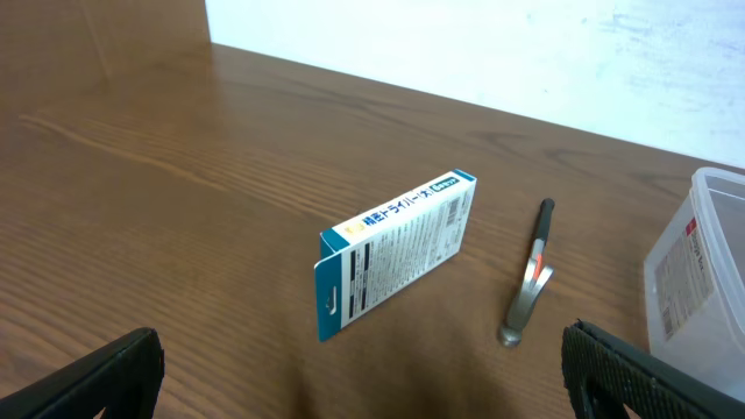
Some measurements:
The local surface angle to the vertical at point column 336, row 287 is 4°.
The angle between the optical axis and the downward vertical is 50°.
